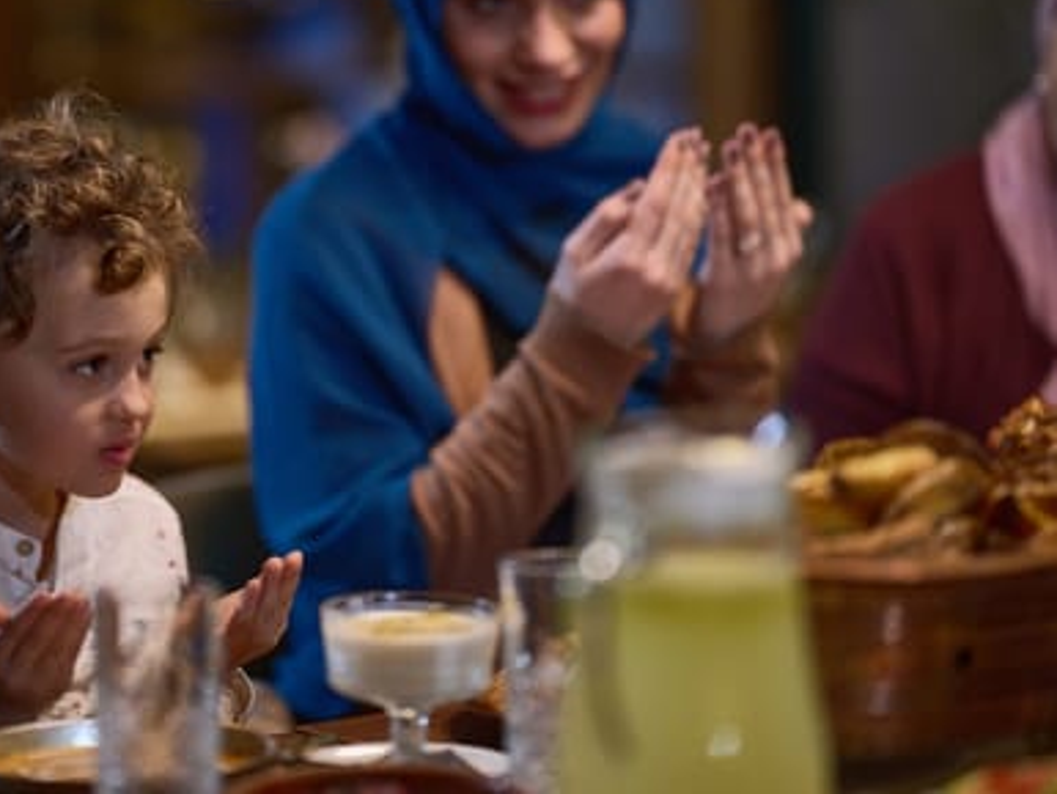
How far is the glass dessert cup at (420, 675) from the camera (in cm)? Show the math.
Edges: (323, 653), (496, 653)
Real size ≈ 8.3 cm
Size in the image = 496 − 323 = 173 px
Focal length ≈ 5140 px
Distance from the camera = focal length × real size ÷ size in the image = 5140 × 8.3 ÷ 173 = 246.6 cm
